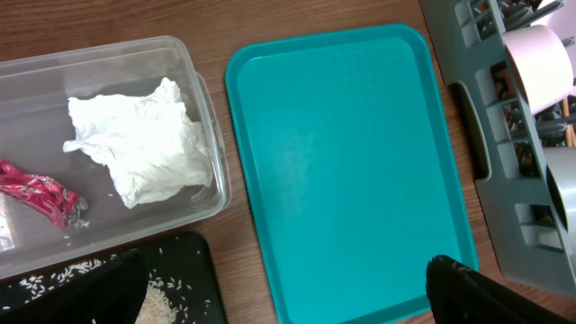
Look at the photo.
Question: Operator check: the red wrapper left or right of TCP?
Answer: Left

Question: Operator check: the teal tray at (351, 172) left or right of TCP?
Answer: Right

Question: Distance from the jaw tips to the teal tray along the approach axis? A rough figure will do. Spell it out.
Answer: Thirty centimetres

